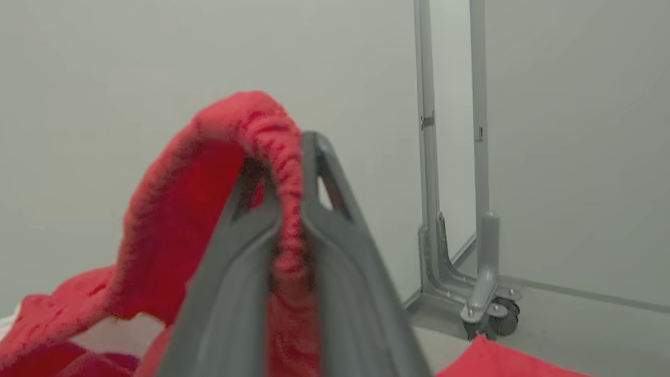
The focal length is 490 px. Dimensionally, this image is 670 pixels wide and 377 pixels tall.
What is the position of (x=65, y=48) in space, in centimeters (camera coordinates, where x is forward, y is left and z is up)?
(50.3, 29.6, 15.3)

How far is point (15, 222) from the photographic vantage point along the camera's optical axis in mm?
514

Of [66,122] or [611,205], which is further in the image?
[611,205]

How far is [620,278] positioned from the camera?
0.908m

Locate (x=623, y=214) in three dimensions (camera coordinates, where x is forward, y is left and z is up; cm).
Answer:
(87.0, -48.6, -4.1)

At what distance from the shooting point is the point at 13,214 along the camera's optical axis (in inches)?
20.11

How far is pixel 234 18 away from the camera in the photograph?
64.0cm

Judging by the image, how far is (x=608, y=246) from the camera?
2.951ft

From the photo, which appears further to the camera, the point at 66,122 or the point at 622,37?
the point at 622,37

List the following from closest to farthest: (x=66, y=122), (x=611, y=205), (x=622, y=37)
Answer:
(x=66, y=122)
(x=622, y=37)
(x=611, y=205)

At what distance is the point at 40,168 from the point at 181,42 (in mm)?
221

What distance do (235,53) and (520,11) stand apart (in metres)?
0.485

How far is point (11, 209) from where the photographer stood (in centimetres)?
50.8

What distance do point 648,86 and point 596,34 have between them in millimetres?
108

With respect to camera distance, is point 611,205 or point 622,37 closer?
point 622,37

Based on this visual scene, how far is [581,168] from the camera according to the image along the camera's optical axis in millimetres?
869

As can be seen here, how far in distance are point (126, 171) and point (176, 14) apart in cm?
20.6

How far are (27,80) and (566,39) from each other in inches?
30.23

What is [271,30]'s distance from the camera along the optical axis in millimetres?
691

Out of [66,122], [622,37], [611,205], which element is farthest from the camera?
[611,205]

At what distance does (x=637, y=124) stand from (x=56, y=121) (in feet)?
2.720

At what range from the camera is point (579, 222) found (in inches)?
35.71

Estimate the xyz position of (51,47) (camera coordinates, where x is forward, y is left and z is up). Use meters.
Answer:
(0.493, 0.307, 0.151)
